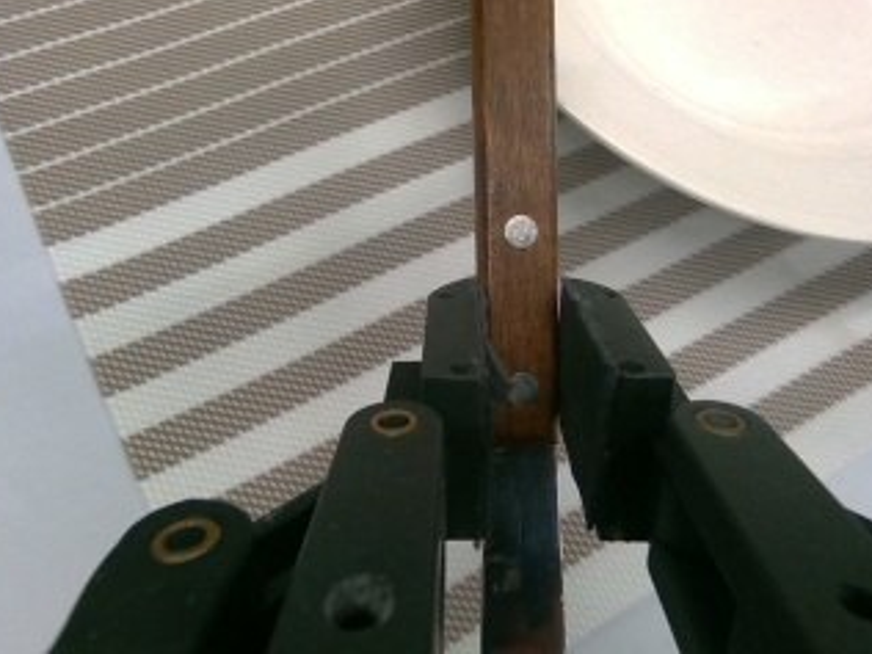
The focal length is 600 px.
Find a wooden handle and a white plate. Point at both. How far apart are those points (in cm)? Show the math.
Wooden handle: pixel (531, 280), depth ≈ 10.1 cm
White plate: pixel (837, 109), depth ≈ 19.0 cm
Difference across the image ≈ 12.4 cm
Depth difference = 19.0 - 10.1 = 8.9 cm
Straight-line distance = sqrt(difference across the image^2 + depth difference^2) = sqrt(12.4^2 + 8.9^2) = 15.3 cm
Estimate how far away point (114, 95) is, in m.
0.176
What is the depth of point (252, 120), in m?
0.178
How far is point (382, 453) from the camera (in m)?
0.068
